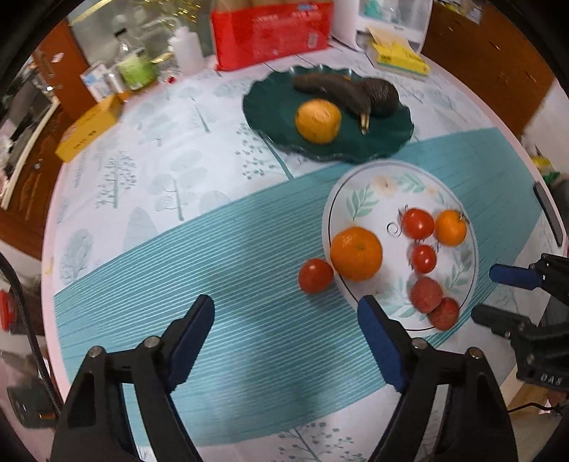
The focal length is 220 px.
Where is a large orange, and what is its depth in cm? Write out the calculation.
Location: (356, 251)
Opposite edges: (356, 226), (356, 280)
Apparent size = 280 - 226 = 54 px
Physical size: about 4.4 cm
Depth = focal length * physical size / apparent size = 220 * 4.4 / 54 = 17.9 cm
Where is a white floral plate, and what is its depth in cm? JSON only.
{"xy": [368, 198], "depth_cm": 22.0}
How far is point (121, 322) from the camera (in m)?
0.180
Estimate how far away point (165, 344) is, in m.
0.067
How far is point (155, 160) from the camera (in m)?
0.258
